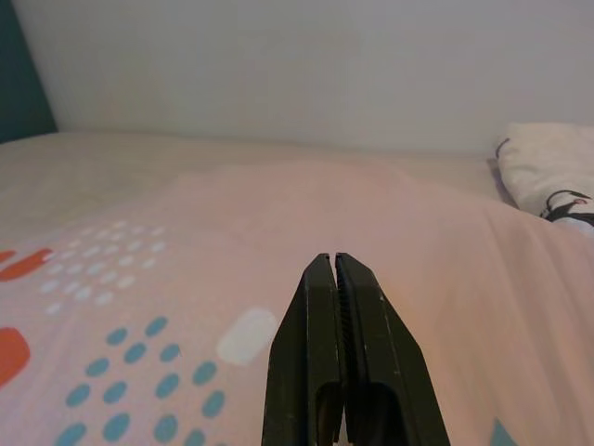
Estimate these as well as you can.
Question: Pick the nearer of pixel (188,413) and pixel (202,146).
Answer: pixel (188,413)

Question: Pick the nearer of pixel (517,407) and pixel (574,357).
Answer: pixel (517,407)

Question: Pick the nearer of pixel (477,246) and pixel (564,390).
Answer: pixel (564,390)

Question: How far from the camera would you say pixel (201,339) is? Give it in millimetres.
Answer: around 142 millimeters

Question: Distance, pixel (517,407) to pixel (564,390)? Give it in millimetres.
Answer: around 34 millimeters

